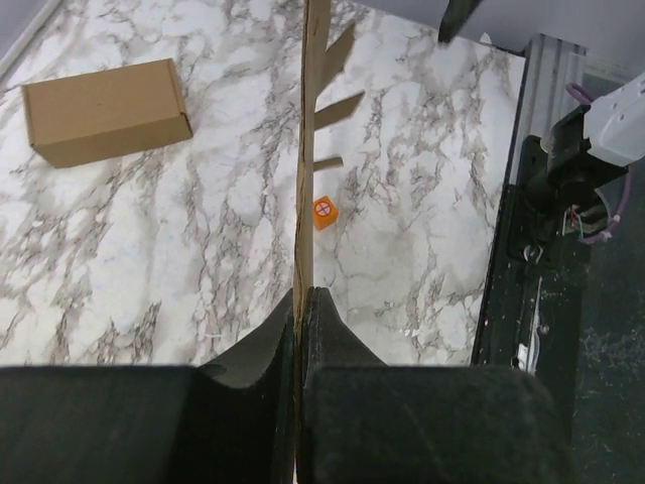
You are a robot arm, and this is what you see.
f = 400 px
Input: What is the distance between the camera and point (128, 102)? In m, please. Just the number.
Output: 0.490
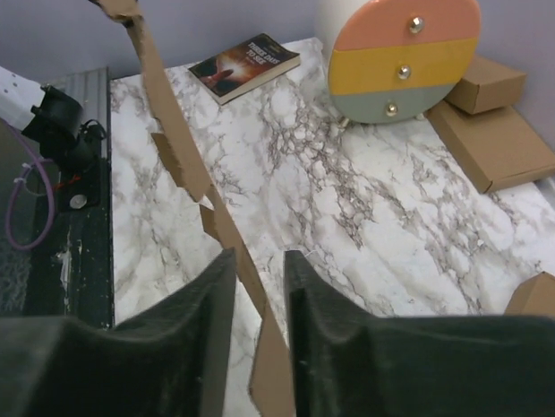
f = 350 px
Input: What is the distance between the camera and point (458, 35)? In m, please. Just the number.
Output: 0.518
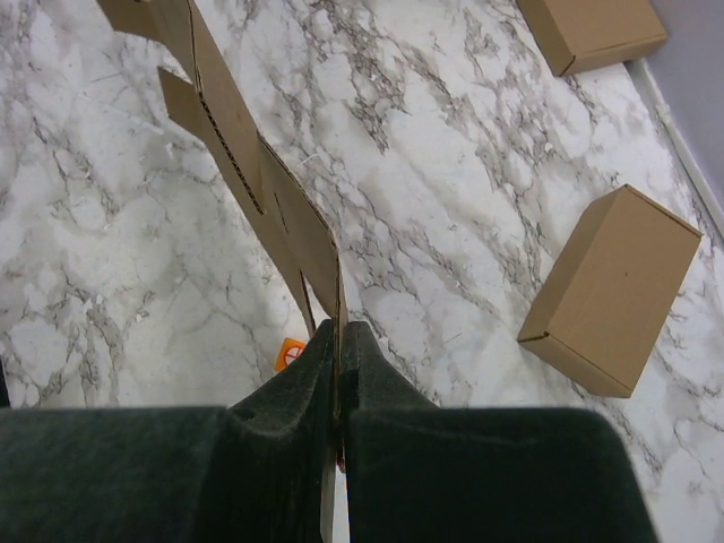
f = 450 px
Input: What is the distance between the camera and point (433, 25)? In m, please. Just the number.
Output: 0.505
